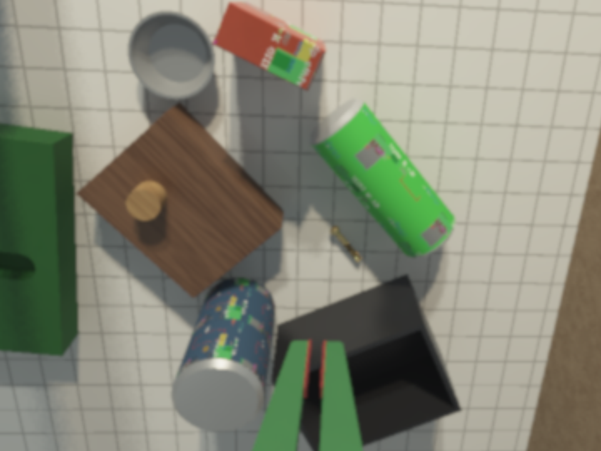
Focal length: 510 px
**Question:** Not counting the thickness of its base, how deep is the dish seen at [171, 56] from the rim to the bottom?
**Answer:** Roughly 2 centimeters

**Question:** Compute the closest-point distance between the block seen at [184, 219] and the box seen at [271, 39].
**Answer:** Roughly 7 centimeters

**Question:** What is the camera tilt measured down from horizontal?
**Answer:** Roughly 66 degrees

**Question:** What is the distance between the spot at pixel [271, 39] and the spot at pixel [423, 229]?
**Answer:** Roughly 19 centimeters

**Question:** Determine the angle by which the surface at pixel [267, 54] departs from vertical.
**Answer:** Roughly 90 degrees

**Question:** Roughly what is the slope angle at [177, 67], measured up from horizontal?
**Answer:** Roughly 0 degrees

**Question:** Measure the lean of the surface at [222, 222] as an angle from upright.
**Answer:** Roughly 90 degrees

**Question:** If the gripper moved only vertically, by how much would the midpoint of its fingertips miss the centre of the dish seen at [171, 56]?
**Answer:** Roughly 13 centimeters

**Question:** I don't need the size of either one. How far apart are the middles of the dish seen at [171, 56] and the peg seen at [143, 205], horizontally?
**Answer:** Roughly 11 centimeters

